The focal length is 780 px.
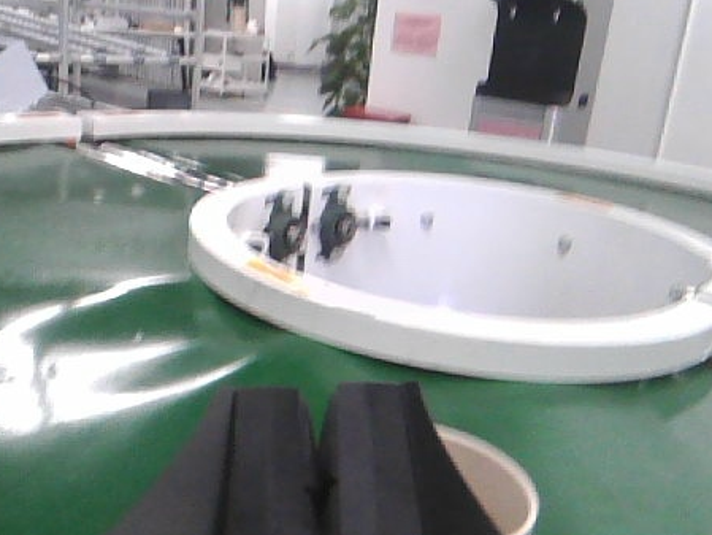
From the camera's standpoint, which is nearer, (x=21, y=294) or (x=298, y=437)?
(x=298, y=437)

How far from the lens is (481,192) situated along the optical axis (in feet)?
3.740

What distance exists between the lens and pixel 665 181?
1522 millimetres

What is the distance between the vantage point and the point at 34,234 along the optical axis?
814 mm

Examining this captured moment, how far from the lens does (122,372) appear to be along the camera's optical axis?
1.795 feet

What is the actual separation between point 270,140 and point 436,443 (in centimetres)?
146.2

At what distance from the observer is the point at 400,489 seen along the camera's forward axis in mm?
95

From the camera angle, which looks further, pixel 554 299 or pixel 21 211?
pixel 554 299

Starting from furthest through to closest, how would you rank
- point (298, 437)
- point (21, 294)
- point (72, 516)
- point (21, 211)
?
point (21, 211) → point (21, 294) → point (72, 516) → point (298, 437)

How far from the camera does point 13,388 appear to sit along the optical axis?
508 millimetres

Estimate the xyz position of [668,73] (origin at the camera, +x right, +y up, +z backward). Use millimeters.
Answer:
(1312, 817, -3373)

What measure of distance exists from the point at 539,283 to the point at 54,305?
0.707 meters

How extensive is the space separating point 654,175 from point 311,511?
156.4 cm

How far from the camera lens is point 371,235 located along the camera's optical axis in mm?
1118

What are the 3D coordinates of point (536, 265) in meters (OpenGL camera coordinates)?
(0.256, 0.003, -1.130)

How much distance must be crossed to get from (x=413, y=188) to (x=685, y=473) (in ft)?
2.226

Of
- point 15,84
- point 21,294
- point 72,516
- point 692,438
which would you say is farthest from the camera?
point 15,84

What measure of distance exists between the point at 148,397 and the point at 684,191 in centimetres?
125.3

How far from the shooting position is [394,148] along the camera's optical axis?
1.620 metres

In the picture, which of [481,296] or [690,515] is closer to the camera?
[690,515]

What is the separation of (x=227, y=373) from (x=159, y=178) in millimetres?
627

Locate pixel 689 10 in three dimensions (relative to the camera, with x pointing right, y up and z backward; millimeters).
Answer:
(1360, 1054, -3279)

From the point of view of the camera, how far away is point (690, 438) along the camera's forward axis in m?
0.556
